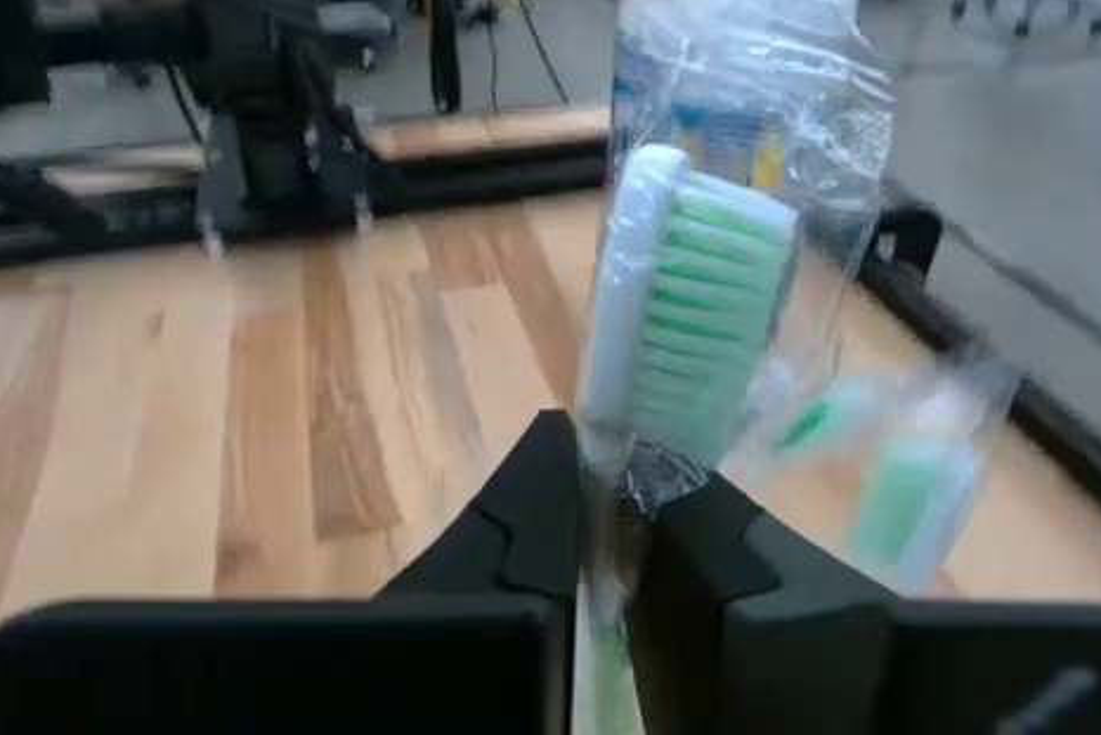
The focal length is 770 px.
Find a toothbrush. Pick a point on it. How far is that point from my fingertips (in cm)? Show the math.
Where the fingertips would meet: pixel (594, 442), depth ≈ 10.9 cm
Toothbrush: pixel (695, 265), depth ≈ 7.7 cm
Ahead = object depth - fingertip depth = 7.7 - 10.9 = -3.2 cm
Right of the fingertips ≈ 0.7 cm
Down from the fingertips ≈ -2.3 cm
Distance = √(ahead² + right² + down²) = √((-3.2)² + 0.7² + (-2.3)²) = 4.0 cm
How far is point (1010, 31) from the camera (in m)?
3.896
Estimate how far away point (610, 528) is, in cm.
8.6
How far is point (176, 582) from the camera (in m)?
0.329
